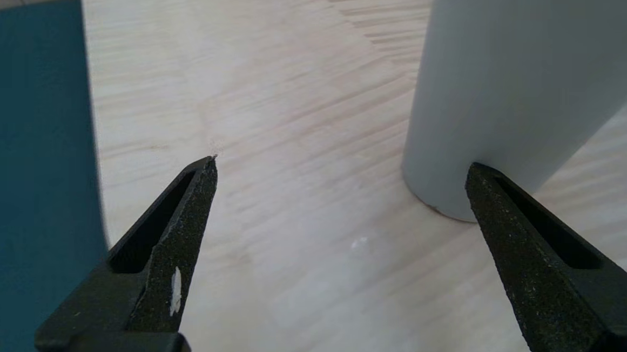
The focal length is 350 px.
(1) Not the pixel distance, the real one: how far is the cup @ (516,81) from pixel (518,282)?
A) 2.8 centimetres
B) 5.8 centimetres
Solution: B) 5.8 centimetres
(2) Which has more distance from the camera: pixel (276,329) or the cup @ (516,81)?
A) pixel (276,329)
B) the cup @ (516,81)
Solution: A) pixel (276,329)
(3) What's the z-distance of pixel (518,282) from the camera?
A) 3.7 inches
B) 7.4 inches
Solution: A) 3.7 inches
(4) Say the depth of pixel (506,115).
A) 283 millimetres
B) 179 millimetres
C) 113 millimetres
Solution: C) 113 millimetres
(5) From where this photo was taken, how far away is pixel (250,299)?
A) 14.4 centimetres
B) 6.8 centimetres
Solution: A) 14.4 centimetres
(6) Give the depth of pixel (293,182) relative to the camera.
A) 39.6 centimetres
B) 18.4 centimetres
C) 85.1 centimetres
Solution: B) 18.4 centimetres
